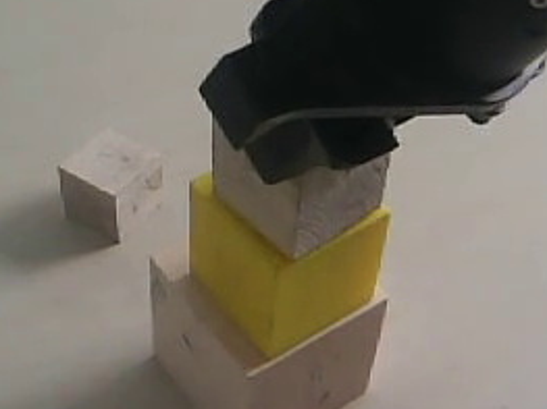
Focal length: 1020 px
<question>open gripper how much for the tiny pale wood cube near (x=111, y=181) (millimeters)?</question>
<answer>That'd be about 50 mm.</answer>
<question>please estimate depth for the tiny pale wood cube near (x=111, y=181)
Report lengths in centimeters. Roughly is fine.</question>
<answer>Around 55 cm.</answer>
